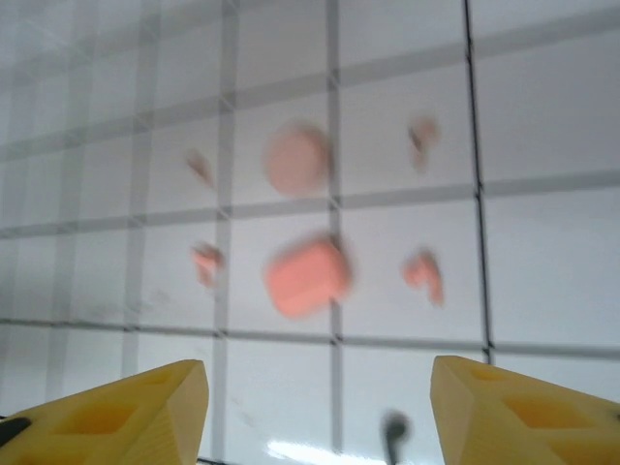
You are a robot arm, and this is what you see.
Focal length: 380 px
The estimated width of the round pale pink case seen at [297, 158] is 2 inches.
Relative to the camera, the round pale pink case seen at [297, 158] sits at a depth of 11 inches.
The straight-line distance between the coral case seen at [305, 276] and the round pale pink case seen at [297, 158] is 3 inches.
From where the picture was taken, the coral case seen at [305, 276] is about 11 inches away.
